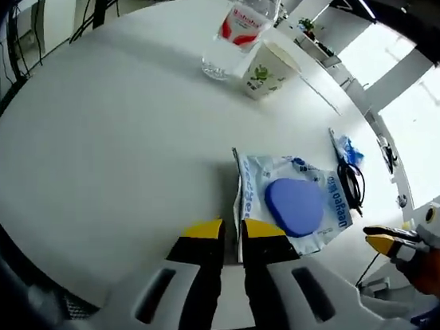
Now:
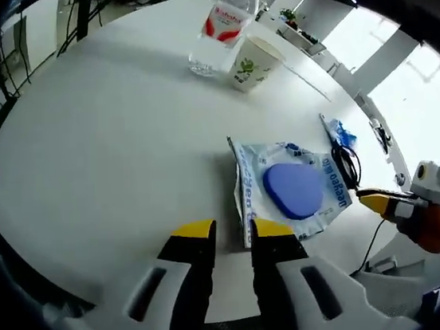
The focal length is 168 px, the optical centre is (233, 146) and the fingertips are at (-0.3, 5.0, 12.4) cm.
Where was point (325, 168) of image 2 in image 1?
[329, 186]
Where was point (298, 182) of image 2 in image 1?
[300, 199]
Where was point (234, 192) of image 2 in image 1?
[234, 205]
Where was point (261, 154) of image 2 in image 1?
[265, 167]
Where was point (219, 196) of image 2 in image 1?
[218, 206]
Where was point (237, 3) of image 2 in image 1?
[257, 7]
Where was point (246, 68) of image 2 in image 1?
[260, 76]
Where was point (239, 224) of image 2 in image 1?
[235, 239]
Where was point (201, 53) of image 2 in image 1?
[215, 55]
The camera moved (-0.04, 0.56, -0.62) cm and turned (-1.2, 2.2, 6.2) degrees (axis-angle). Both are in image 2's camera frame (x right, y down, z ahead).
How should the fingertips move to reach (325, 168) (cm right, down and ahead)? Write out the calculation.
Match in image 1: (329, 186)
Lens distortion: too large to triangulate
Depth by eye ≈ 24.8 cm
Right of the camera ≈ 15.3 cm
Down from the camera ≈ 3.7 cm
Offset = (right, down, depth) - fingertips = (15.3, 3.7, 24.8) - (-0.3, 5.0, 12.4) = (15.6, -1.3, 12.4) cm
Between the fingers? no
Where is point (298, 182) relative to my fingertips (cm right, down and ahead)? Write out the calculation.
Match in image 1: (300, 199)
Lens distortion: small
Without the rotation = (300, 199) rotated by (1.2, -2.2, -6.2) degrees = (297, 187)
Disparity in y = 187 - 182 = 5 px, too small to triangulate
Depth by eye ≈ 19.7 cm
Right of the camera ≈ 8.1 cm
Down from the camera ≈ 4.6 cm
Offset = (right, down, depth) - fingertips = (8.1, 4.6, 19.7) - (-0.3, 5.0, 12.4) = (8.4, -0.4, 7.3) cm
Between the fingers? no
